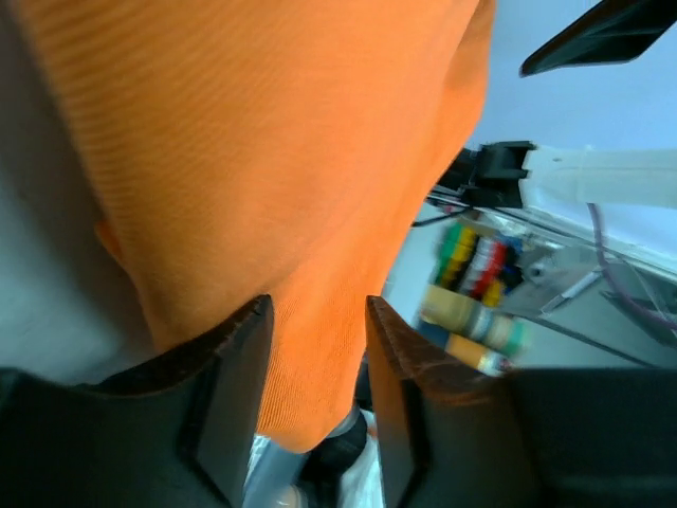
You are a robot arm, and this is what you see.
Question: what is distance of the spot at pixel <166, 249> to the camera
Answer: 10.3 cm.

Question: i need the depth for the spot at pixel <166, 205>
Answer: 9.5 cm.

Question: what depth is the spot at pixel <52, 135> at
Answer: 8.0 cm.

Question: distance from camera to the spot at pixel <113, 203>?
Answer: 9.1 cm.

